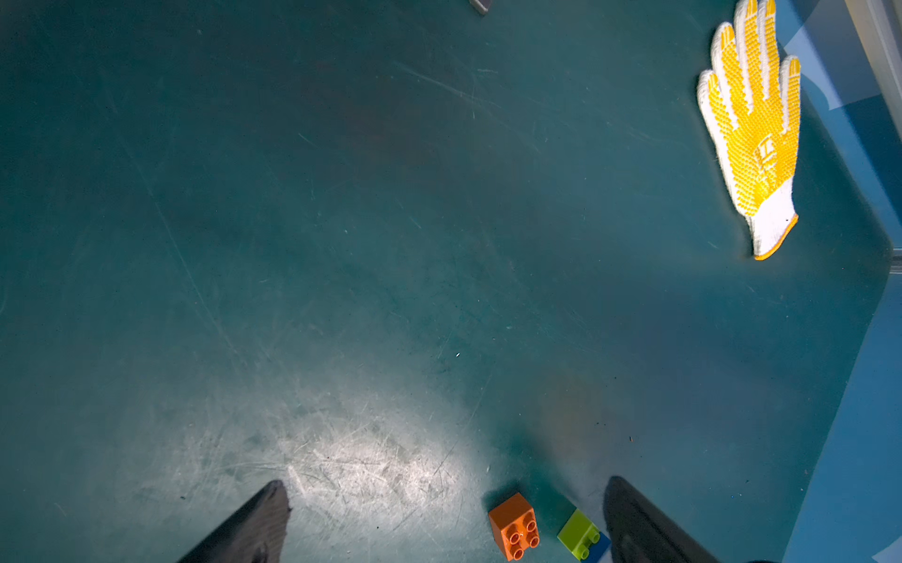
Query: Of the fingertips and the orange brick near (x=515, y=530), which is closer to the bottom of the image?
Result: The orange brick near (x=515, y=530).
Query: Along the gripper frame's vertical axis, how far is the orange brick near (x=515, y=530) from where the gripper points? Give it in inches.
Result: 6.8in down.
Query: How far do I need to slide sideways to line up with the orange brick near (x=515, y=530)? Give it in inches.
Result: 2.1in to the right.
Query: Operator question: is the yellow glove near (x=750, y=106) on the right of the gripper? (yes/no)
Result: Yes.
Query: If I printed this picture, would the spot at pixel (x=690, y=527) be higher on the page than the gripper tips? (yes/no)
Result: No.
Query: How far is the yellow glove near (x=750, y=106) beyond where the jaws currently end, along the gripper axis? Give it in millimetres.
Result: 269mm.
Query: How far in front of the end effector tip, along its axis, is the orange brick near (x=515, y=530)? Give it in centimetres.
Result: 7.9cm.
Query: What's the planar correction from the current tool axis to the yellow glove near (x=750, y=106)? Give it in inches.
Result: 10.9in to the right, 4.1in up.
